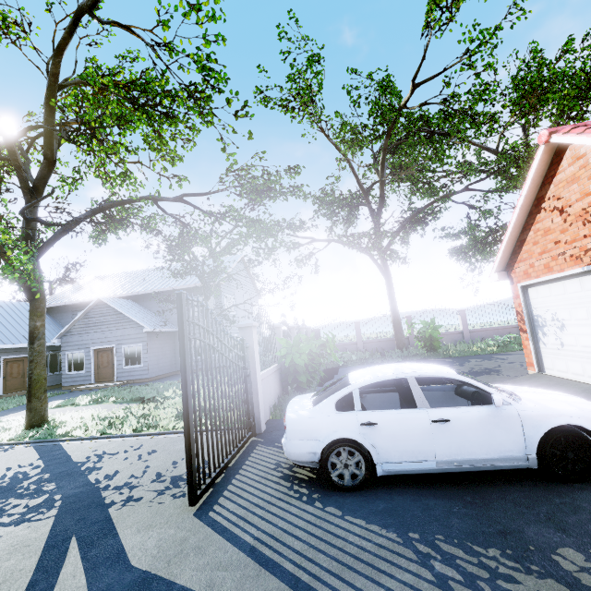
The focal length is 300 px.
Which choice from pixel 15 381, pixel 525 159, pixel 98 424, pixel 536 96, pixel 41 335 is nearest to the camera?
pixel 98 424

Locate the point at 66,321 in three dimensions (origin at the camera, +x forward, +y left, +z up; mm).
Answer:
(22656, 17523, -2018)

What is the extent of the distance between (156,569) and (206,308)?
3.29 m

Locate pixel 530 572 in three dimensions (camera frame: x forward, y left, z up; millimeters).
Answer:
(2459, -1956, -2301)

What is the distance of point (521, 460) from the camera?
12.2ft

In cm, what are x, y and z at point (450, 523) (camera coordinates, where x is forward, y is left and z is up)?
(315, -165, -243)

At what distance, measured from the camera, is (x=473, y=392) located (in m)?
4.39

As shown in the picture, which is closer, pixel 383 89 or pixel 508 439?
pixel 508 439

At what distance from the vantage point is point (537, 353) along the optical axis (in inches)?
329

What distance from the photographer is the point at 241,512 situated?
3775 millimetres

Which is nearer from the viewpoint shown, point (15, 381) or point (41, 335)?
point (41, 335)

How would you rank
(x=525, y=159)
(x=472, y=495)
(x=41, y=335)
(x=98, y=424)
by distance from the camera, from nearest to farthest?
(x=472, y=495) < (x=98, y=424) < (x=41, y=335) < (x=525, y=159)

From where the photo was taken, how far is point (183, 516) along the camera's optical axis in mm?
3816

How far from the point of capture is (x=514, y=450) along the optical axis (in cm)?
375

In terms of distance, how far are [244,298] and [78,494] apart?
2161 centimetres

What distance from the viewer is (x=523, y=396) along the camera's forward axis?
4.11 m

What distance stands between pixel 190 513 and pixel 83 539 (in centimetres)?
123

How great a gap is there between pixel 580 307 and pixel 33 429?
15.6 m

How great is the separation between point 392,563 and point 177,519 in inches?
104

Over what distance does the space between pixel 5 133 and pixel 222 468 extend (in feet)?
38.3

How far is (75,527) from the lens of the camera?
12.6 ft

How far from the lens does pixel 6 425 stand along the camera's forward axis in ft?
34.0

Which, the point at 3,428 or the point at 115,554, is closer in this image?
the point at 115,554
